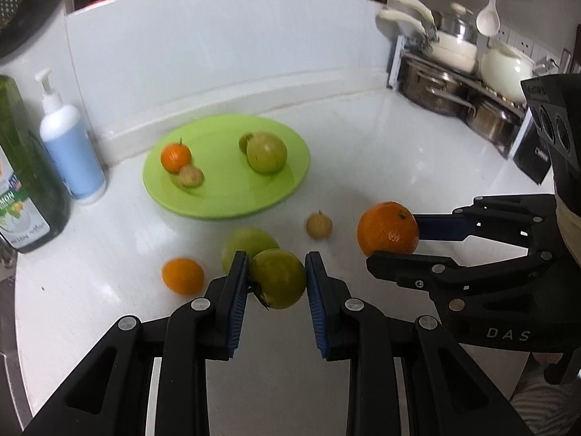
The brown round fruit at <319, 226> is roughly 2.8 cm across.
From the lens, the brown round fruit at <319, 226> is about 23.5 cm away.
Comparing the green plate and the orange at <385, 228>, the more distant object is the green plate.
